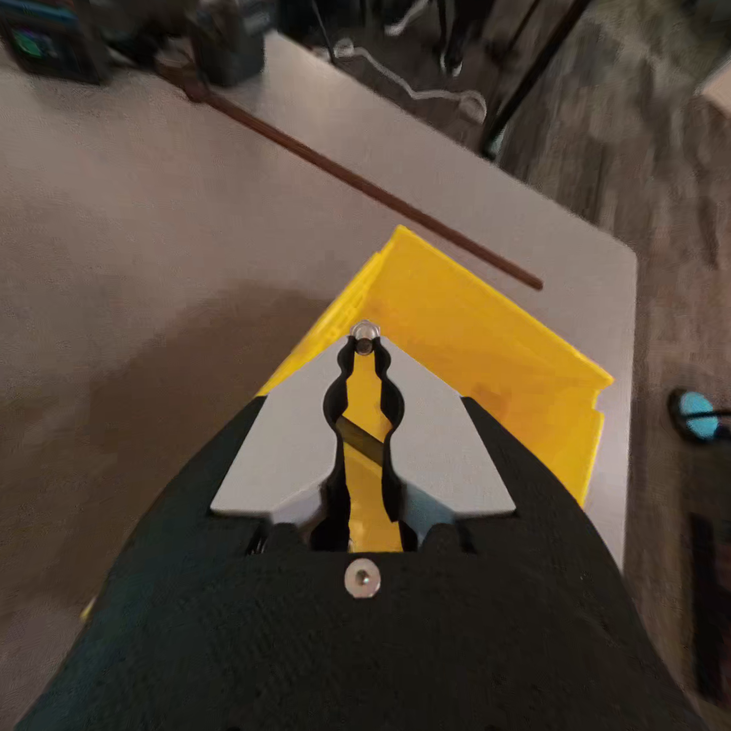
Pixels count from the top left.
> From where this photo was taken, how far away is pixel (509, 522)? Report lengths in centimeters.
The camera is 6 cm from pixel (509, 522).
> From where this photo was taken, how far away is pixel (60, 375)? Report lengths in centimeters.
The camera is 24 cm from pixel (60, 375).
> From where this photo was taken, how far away is pixel (687, 87)? Report lengths in centimeters.
The camera is 250 cm from pixel (687, 87).
> From where this photo was taken, how far away is pixel (31, 350)? Report lengths in centimeters.
The camera is 23 cm from pixel (31, 350).
> From where this photo was taken, how far away is pixel (542, 172)? Report lengths in centimeters.
The camera is 161 cm from pixel (542, 172).
> From where this photo was taken, how far away is pixel (159, 24)? Report lengths in centimeters.
The camera is 36 cm from pixel (159, 24).
> What is the depth value of pixel (711, 259)? Report lengths in centimeters.
The depth is 179 cm.
> Give me the direct distance from pixel (31, 350) to pixel (687, 87). Report lengths in centimeters.
About 430 cm, straight-line.
